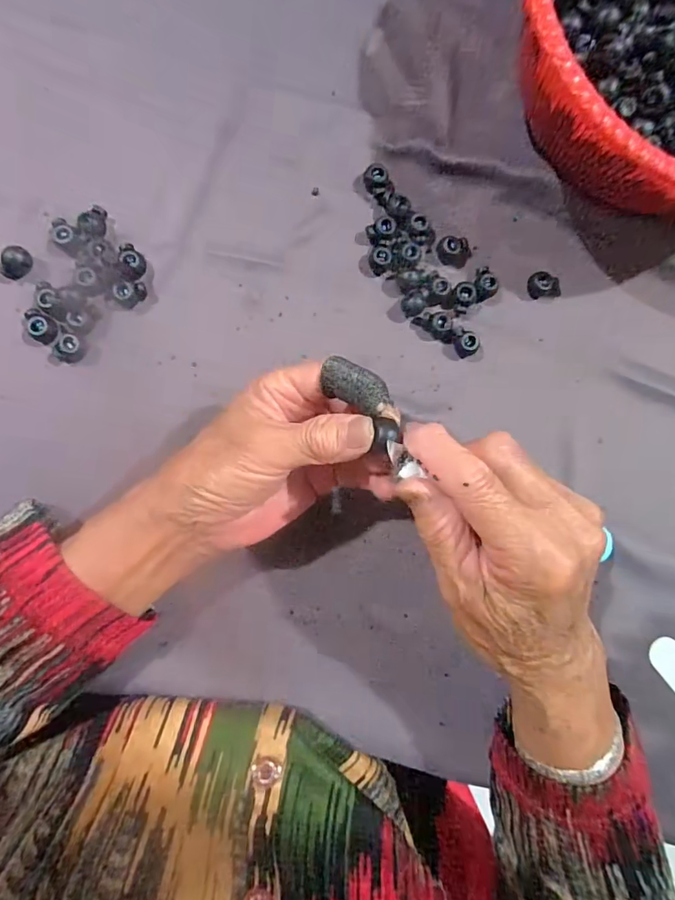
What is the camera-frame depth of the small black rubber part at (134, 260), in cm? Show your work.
Edge pixels: (130, 244), (130, 281)
True size across the view ≈ 2.2 cm
Size in pixels = 281 - 244 = 37 px
Focal length ≈ 470 px
Distance = focal length · true size / size in pixels = 470 · 2.2 / 37 = 27.9 cm
